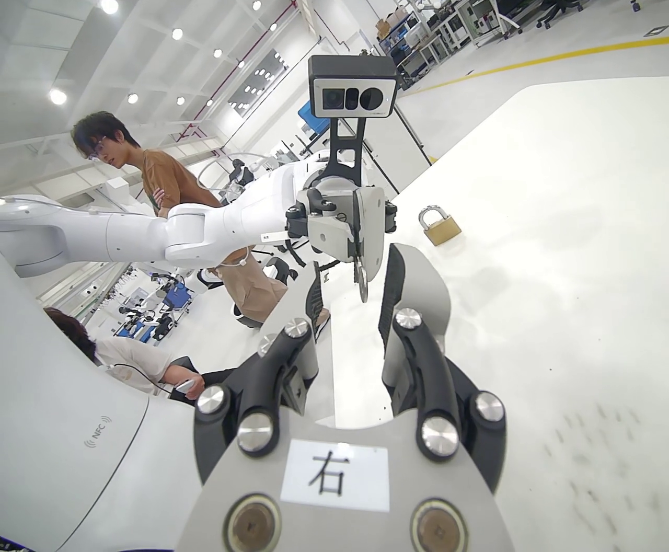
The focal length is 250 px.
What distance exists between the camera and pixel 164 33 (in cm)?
340.2

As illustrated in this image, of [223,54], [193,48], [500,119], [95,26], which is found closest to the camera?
[500,119]

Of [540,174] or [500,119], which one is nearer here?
[540,174]

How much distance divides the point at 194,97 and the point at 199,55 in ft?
3.36

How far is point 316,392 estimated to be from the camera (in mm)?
1365

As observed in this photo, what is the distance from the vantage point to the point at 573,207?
0.866 ft

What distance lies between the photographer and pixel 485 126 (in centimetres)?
52.5

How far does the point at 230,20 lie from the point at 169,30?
4.179 ft

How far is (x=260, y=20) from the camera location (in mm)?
4923

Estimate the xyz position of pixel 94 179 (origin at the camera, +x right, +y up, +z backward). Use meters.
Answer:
(-4.400, 1.515, -4.191)

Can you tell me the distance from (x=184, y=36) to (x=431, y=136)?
4.30 m

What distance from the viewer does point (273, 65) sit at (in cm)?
526.2

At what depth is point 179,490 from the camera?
28.5 centimetres

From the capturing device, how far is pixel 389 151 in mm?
2582

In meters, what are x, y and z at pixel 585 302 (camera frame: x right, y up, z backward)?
(0.210, -0.034, -0.198)

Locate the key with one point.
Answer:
(361,280)

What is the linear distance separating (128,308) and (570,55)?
6530 millimetres

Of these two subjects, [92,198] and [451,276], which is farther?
[92,198]
